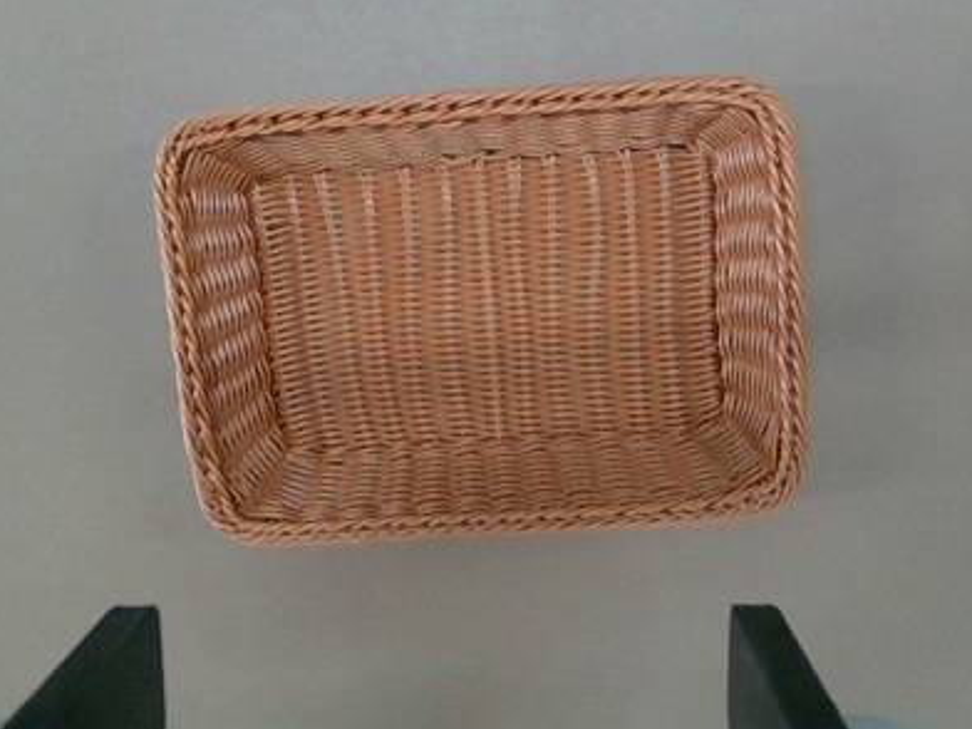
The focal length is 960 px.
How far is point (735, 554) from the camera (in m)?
0.594
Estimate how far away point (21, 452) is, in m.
0.597
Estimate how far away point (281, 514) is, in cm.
55.3
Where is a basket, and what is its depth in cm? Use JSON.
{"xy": [464, 313], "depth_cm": 58.1}
